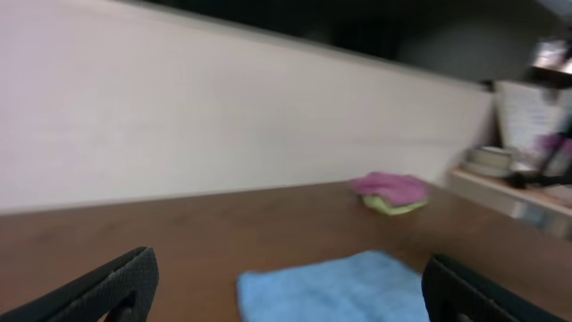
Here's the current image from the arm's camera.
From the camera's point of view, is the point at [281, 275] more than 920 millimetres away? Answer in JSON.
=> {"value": false}
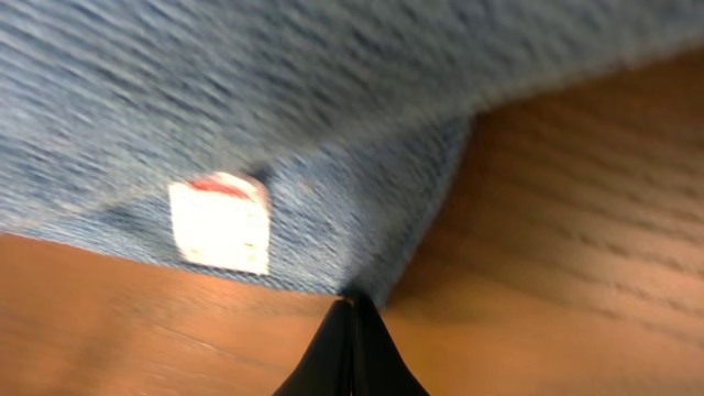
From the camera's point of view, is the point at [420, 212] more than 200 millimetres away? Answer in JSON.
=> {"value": false}
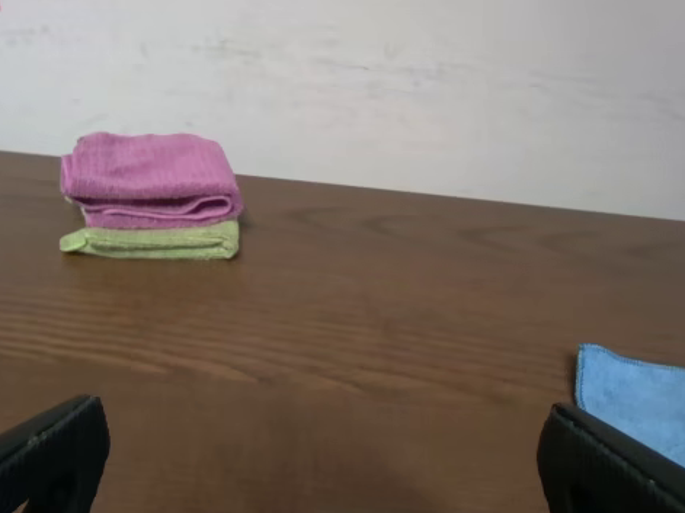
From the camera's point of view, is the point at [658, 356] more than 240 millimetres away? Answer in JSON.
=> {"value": true}
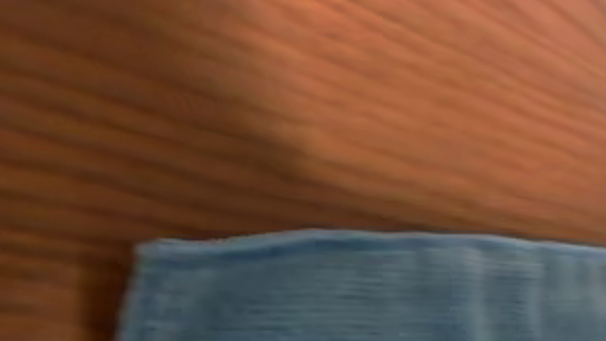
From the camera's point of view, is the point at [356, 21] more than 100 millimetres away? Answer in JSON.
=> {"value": true}
